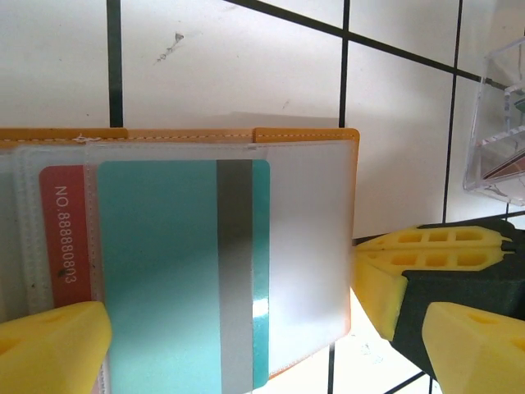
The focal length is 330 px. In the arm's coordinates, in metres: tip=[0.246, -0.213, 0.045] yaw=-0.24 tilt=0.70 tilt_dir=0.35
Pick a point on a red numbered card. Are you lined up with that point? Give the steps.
Red numbered card: at (66, 238)
Going straight down, the gripper lands at: (228, 293)
Offset right in the picture ≈ -0.048 m
Offset up in the picture ≈ 0.023 m
Picture right, in the arm's axes = (cos(yaw), sin(yaw)) = (cos(-0.24), sin(-0.24)) = (0.971, -0.238)
Picture up, in the arm's axes = (-sin(yaw), cos(yaw)) = (0.238, 0.971)
Move = offset right · picture right + offset up · picture up = -0.048 · (0.971, -0.238) + 0.023 · (0.238, 0.971) = (-0.041, 0.034) m
Target = tip + move = (0.246, -0.213) + (-0.041, 0.034) = (0.205, -0.179) m
Distance to move = √((-0.041)² + 0.034²) = 0.053 m
Lined up (within 0.02 m)? 0.053 ≥ 0.02, so no
